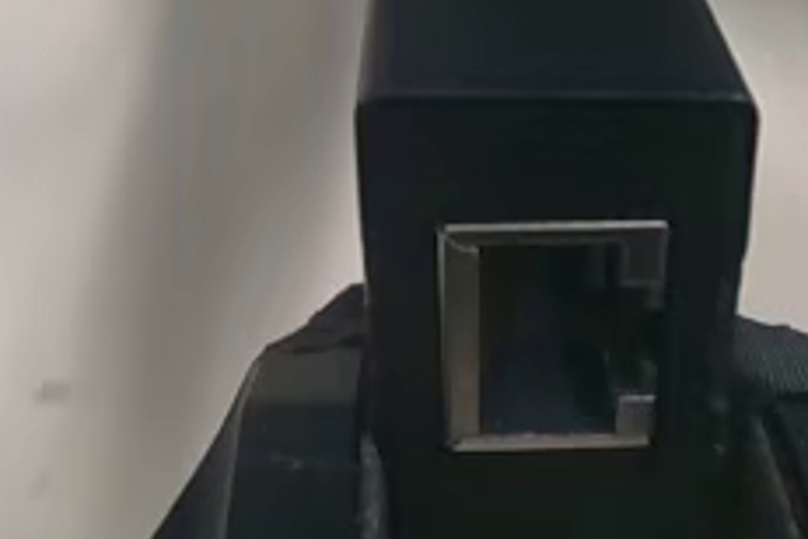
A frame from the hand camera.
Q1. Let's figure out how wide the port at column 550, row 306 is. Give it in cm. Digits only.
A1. 1

